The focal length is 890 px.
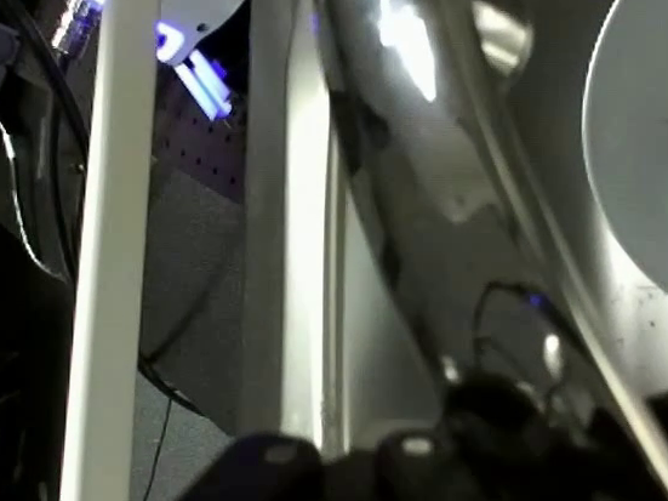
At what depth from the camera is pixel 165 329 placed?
682 mm

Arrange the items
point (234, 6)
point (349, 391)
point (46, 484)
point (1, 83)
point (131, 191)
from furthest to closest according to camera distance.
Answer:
point (46, 484) → point (1, 83) → point (234, 6) → point (131, 191) → point (349, 391)

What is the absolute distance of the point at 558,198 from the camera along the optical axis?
414mm

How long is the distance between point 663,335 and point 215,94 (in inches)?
15.25

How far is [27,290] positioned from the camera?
2.483 meters

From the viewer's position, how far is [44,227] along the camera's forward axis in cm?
86.7

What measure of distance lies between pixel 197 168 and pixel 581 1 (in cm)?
36.6

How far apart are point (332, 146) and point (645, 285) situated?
0.502ft

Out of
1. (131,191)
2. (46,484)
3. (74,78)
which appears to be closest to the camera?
(131,191)

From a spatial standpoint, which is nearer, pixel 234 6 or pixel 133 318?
pixel 133 318

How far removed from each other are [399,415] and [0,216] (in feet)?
2.491

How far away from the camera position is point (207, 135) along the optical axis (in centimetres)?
69.0

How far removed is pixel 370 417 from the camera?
0.311 metres

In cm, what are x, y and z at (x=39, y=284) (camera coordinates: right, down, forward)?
(-79.3, 9.5, 244.9)

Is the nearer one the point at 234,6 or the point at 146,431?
the point at 234,6

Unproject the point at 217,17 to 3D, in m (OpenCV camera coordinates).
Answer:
(-0.083, -0.167, 0.664)

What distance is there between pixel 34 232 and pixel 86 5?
270 millimetres

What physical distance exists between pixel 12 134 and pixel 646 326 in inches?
29.85

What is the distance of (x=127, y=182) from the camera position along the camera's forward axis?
339 millimetres

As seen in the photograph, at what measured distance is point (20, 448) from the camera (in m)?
2.352

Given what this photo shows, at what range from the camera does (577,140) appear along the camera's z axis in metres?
0.408

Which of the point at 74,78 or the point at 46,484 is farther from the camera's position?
the point at 46,484

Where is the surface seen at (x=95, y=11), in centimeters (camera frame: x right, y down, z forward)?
(-17.7, -17.7, 69.1)
